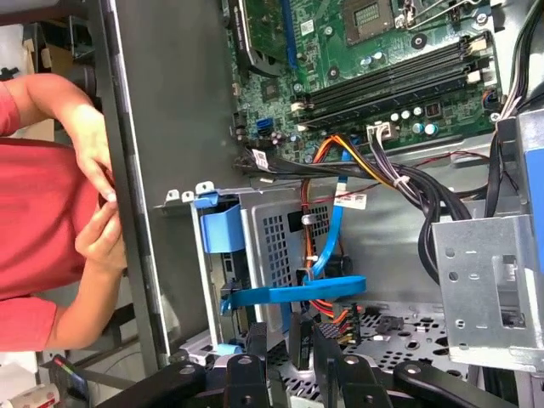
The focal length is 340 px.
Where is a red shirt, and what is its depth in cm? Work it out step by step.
Position in the image: (48, 199)
Edge pixels: (48, 143), (48, 336)
Span in pixels = 336 - 143 = 193 px
Physical span: about 40.7 cm
Depth = focal length * physical span / span in pixels = 340 * 40.7 / 193 = 71.7 cm
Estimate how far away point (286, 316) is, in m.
0.25
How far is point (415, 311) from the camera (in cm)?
30.5
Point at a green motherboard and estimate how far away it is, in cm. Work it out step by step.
Position in the image: (354, 57)
Edge pixels: (234, 81), (498, 81)
Span in pixels = 498 - 234 = 264 px
Physical span: about 25.2 cm
Depth = focal length * physical span / span in pixels = 340 * 25.2 / 264 = 32.5 cm
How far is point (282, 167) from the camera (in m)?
0.27
